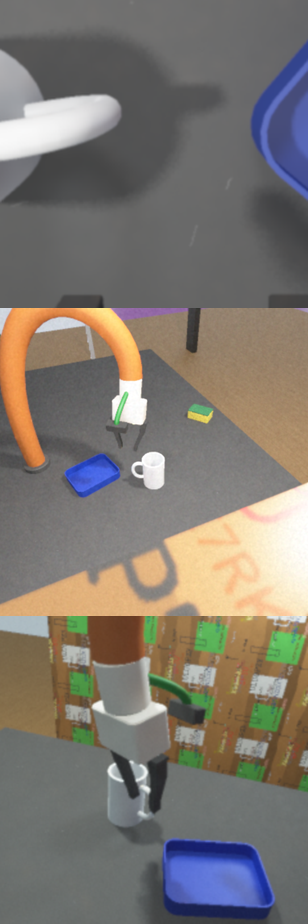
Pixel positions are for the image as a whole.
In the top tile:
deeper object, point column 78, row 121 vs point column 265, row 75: point column 265, row 75
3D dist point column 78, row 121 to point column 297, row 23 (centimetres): 11.4
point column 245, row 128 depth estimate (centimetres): 22.3
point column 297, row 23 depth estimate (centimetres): 21.3
